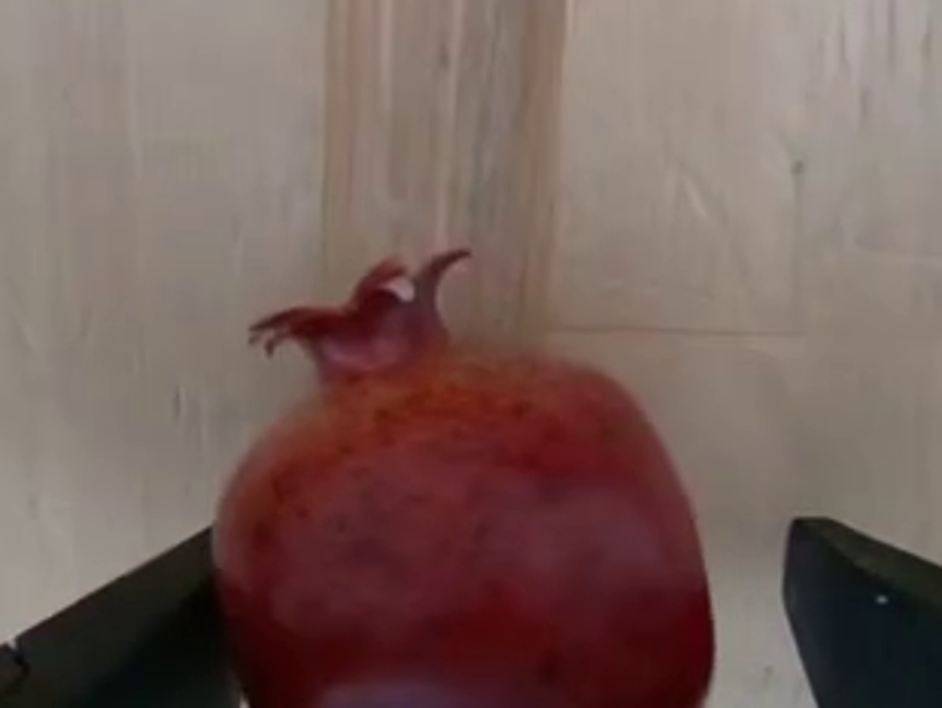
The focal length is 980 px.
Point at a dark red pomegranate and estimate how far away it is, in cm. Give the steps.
Position in the image: (466, 603)
Edge pixels: (226, 619), (679, 489)
Size in pixels = sqrt((679 - 226)^2 + (619 - 489)^2) = 471 px
Physical size ≈ 4.0 cm
Depth = focal length * physical size / size in pixels = 980 * 4.0 / 471 = 8.3 cm
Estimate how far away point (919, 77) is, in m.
0.097
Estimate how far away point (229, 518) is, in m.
0.084
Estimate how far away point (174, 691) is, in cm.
8.2
